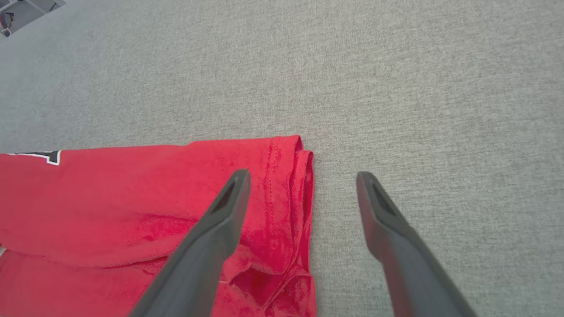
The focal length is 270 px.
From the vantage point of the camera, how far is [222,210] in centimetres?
8.6

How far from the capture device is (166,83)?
9.40 inches

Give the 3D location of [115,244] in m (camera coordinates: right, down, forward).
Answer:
(-0.121, 0.063, 0.199)

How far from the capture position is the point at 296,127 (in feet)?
0.592

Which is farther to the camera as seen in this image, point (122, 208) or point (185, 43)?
point (185, 43)

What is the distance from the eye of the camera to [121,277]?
193 millimetres

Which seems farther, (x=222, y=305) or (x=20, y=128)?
(x=20, y=128)

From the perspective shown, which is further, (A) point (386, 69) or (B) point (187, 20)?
(B) point (187, 20)

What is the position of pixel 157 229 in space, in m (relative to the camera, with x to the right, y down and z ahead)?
(-0.086, 0.049, 0.190)

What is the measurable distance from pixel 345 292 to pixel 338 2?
20.3cm

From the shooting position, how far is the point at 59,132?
277mm

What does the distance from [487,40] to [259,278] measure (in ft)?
0.652

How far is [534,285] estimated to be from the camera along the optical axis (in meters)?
0.117

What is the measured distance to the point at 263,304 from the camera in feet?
0.500

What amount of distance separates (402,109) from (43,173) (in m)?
0.304

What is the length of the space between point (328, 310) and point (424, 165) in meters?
0.097

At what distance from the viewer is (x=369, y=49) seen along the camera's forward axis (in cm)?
17.9

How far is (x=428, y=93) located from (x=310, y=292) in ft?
0.443

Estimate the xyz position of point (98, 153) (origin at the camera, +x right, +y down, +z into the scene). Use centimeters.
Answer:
(-15.7, -0.5, 23.2)

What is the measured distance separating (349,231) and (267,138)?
2.93 inches

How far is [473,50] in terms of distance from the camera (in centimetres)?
15.5

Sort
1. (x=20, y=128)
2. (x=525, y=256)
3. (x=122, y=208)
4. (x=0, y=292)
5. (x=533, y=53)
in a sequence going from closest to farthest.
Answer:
(x=525, y=256), (x=533, y=53), (x=122, y=208), (x=0, y=292), (x=20, y=128)

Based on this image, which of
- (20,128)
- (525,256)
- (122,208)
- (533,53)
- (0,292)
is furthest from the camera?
(20,128)
